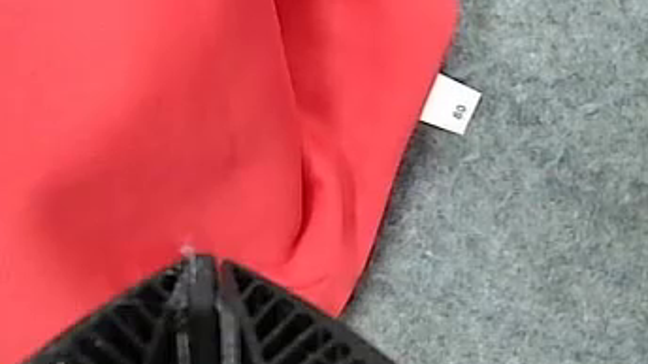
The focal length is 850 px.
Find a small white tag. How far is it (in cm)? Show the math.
Position in the image: (453, 102)
Edge pixels: (439, 128), (461, 84)
Size in pixels = √((461 - 439)² + (128 - 84)²) = 49 px
Actual size ≈ 1.5 cm
Depth = focal length × actual size / size in pixels = 850 × 1.5 / 49 = 26.0 cm
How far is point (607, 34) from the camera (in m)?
0.284
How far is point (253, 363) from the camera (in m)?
0.109
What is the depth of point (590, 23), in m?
0.284
